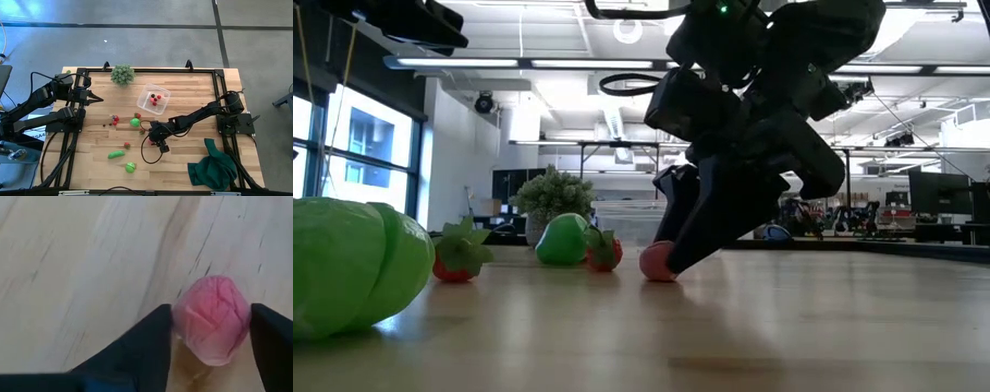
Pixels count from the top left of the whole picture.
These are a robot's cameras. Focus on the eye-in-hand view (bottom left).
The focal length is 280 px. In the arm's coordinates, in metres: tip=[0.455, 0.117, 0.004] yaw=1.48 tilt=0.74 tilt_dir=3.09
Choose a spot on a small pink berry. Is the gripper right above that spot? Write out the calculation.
Small pink berry: at (210, 318)
Spot straight below the gripper: (214, 316)
Gap right in the picture ≈ -0.003 m
Gap up in the picture ≈ -0.004 m
Picture right, in the arm's axes = (cos(yaw), sin(yaw)) = (cos(1.48), sin(1.48)) = (0.091, 0.996)
Picture up, in the arm's axes = (-sin(yaw), cos(yaw)) = (-0.996, 0.091)
Move = gap right × picture right + gap up × picture up = -0.003 × (0.091, 0.996) + (-0.004) × (-0.996, 0.091) = (0.004, -0.003) m
Goal = tip + move = (0.455, 0.117) + (0.004, -0.003) = (0.459, 0.114) m
Distance to move = √(0.004² + (-0.003)²) = 0.005 m
Lined up (within 0.02 m)? 0.005 < 0.02, so yes
